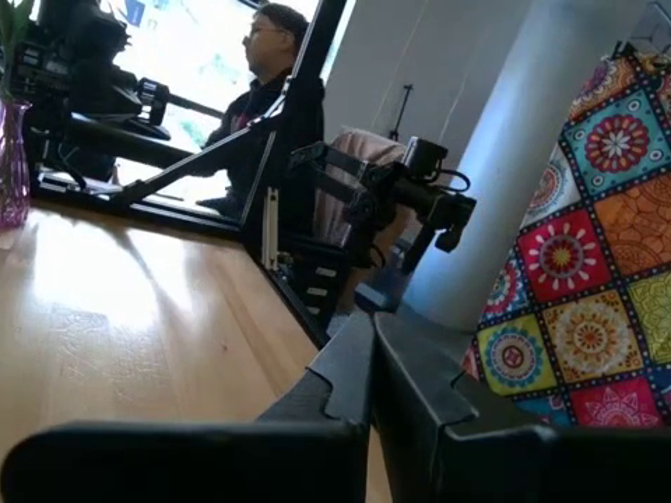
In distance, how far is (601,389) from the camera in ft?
5.078

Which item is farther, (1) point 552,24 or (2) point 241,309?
(1) point 552,24

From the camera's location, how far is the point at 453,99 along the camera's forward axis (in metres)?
3.651

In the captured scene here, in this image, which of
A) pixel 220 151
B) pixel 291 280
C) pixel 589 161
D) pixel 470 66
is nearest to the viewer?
pixel 220 151

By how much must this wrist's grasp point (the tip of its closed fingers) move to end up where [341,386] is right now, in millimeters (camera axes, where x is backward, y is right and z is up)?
(42, -8, 0)

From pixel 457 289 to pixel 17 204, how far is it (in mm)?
3136

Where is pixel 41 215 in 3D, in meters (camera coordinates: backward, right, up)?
(-0.596, -0.394, 0.048)

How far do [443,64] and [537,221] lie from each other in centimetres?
230.5

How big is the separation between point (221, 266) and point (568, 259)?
1451mm

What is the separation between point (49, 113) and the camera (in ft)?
1.972

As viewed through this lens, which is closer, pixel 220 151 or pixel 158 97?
pixel 158 97

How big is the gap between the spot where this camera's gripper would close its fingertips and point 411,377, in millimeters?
38

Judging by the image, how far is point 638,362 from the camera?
149.5 cm

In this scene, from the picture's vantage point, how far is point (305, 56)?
2.414 feet

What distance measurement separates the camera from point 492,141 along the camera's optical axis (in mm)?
3259

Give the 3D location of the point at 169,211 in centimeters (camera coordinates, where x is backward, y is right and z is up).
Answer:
(-78.4, -28.9, 6.9)

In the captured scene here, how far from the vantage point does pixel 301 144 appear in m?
0.793

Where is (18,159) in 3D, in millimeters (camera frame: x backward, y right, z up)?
(-555, -395, 114)

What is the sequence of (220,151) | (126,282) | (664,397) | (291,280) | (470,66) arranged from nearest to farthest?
(126,282) < (220,151) < (291,280) < (664,397) < (470,66)

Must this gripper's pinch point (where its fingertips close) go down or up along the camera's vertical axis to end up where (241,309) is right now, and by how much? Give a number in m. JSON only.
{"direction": "down", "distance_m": 0.053}

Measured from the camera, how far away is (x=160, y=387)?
37.7 centimetres

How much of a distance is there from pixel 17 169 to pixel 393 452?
640mm

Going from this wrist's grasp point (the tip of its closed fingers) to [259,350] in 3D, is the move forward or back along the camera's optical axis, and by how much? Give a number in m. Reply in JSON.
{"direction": "forward", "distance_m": 0.390}

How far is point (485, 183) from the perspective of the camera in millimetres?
3267

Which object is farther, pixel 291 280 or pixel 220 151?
pixel 291 280

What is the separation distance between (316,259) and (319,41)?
1.307 feet

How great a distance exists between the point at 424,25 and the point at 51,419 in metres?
3.859
